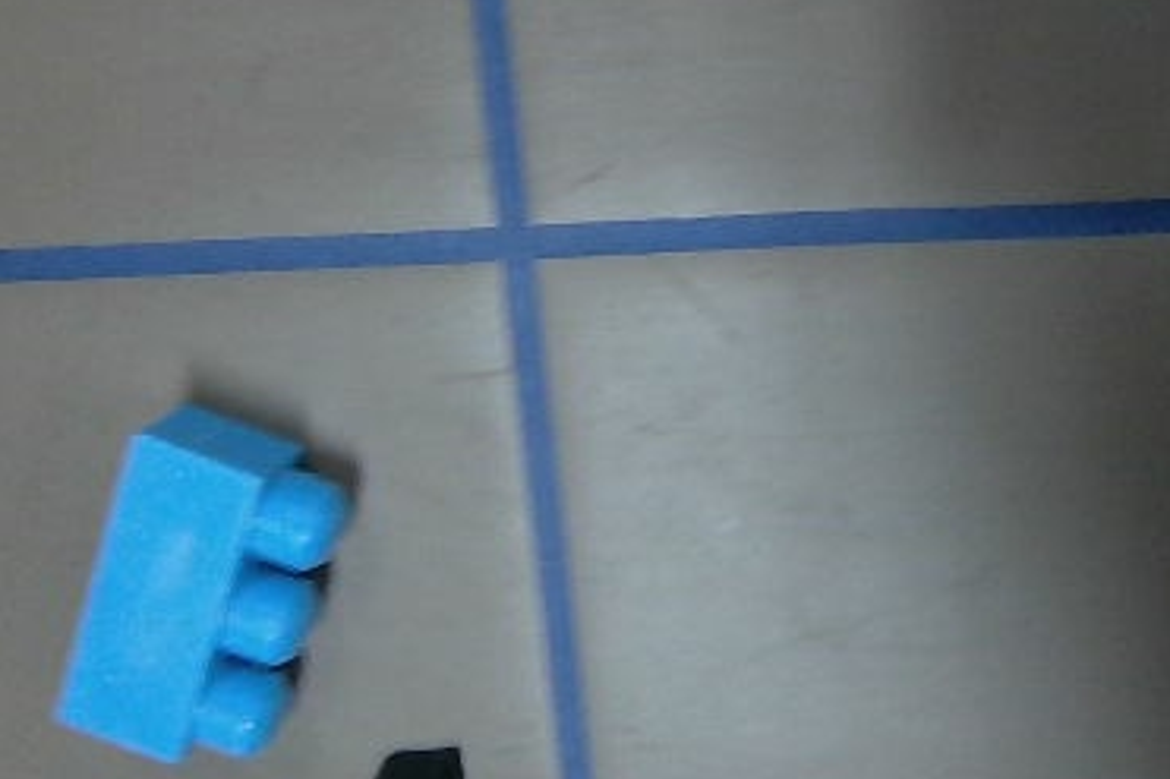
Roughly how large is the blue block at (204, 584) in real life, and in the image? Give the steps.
Physical span: about 9.9 cm
Opposite edges: (152, 754), (254, 428)
Span in pixels = sqrt((254 - 152)^2 + (754 - 428)^2) = 342 px
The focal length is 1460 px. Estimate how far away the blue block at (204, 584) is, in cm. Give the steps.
Distance = focal length * physical span / span in pixels = 1460 * 9.9 / 342 = 42.3 cm
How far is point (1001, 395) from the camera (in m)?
0.42
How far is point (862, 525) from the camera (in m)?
0.43
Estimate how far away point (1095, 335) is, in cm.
41.7
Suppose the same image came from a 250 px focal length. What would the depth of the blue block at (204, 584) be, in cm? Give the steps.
Distance = focal length * physical span / span in pixels = 250 * 9.9 / 342 = 7.2 cm
